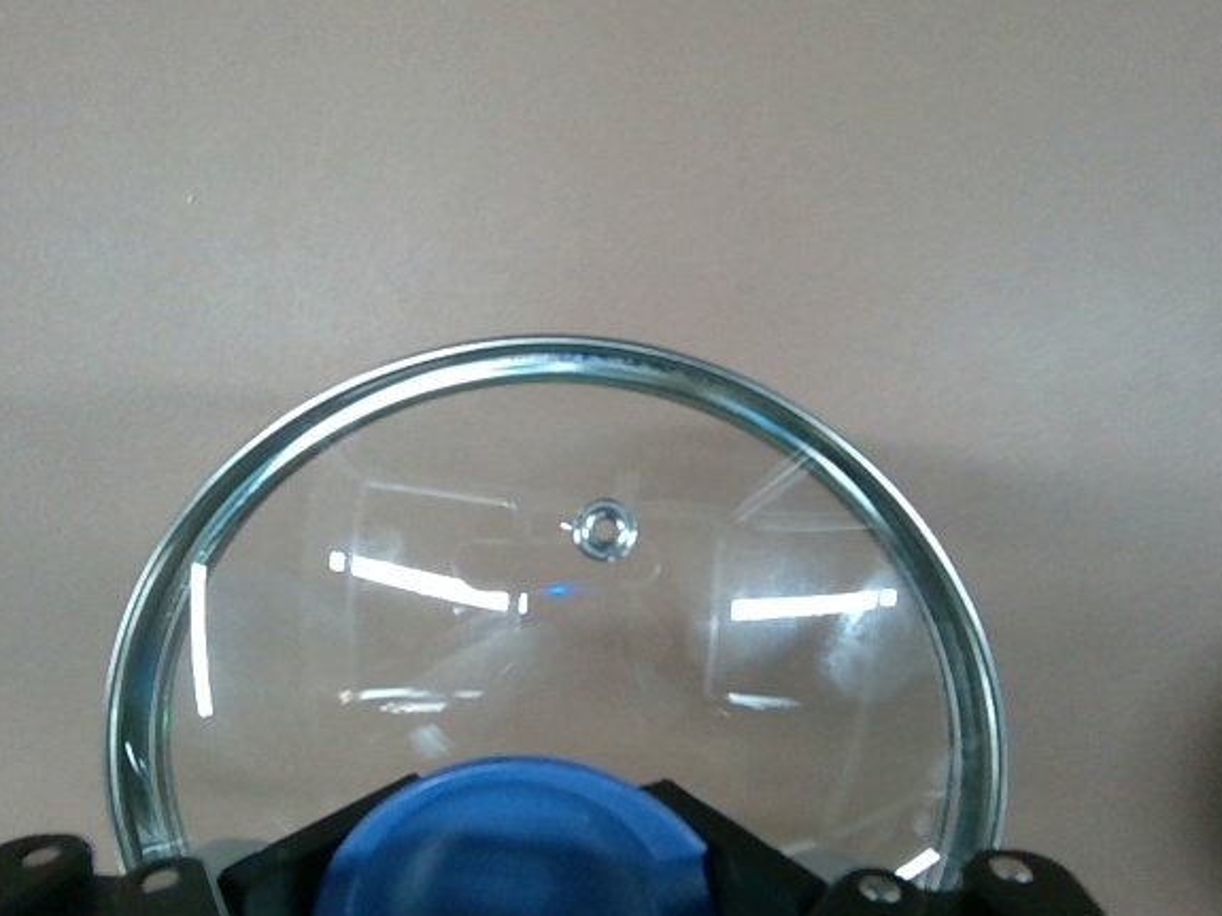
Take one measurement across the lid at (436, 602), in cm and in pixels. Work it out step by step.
Actual size ≈ 17.2 cm
Endpoints: (135, 595), (974, 617)
Size in the image = √((974 - 135)² + (617 - 595)²) = 839 px
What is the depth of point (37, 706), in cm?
36.4
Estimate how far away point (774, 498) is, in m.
0.33
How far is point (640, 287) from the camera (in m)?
0.34
